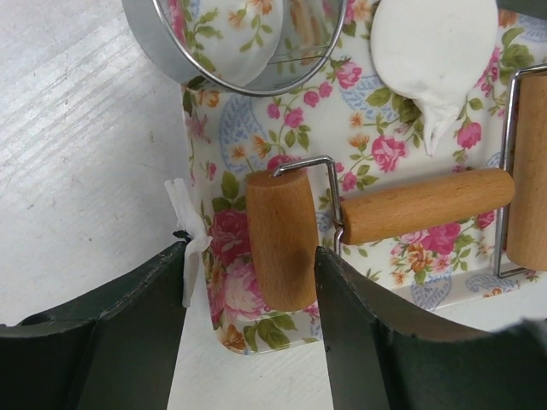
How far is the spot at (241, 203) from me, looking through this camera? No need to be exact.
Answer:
roughly 7 inches
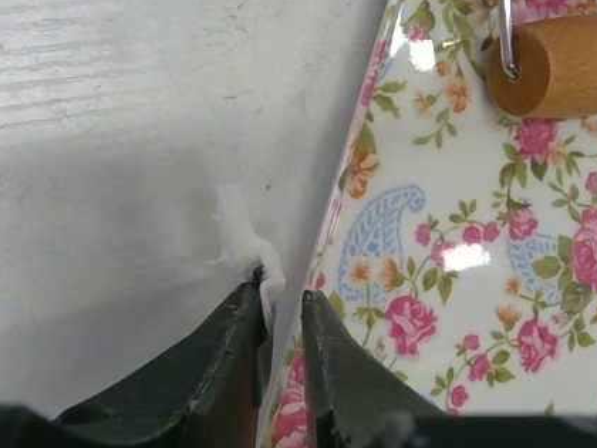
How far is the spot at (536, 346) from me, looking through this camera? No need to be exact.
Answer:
roughly 8 inches
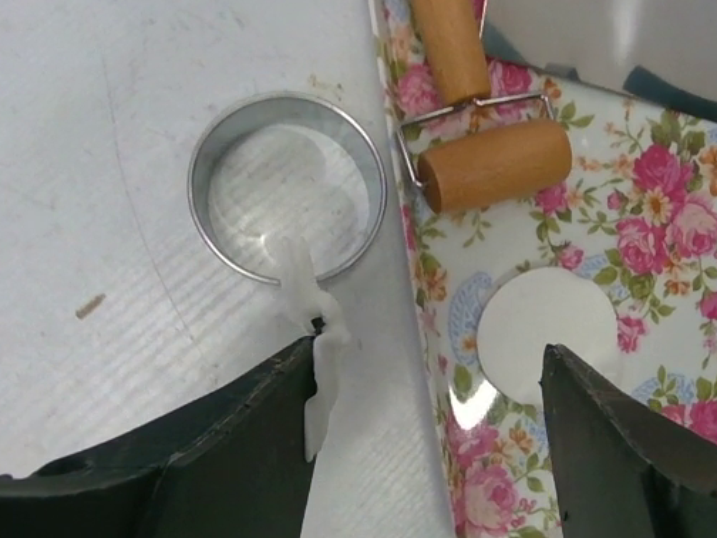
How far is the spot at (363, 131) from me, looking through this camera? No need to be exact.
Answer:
roughly 10 inches
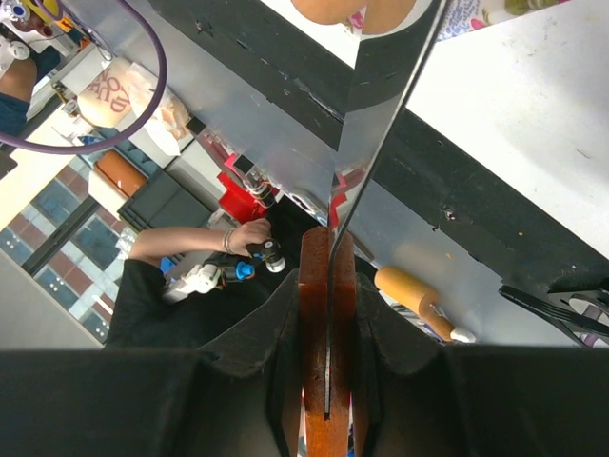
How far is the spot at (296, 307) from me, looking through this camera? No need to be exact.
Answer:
roughly 4 inches
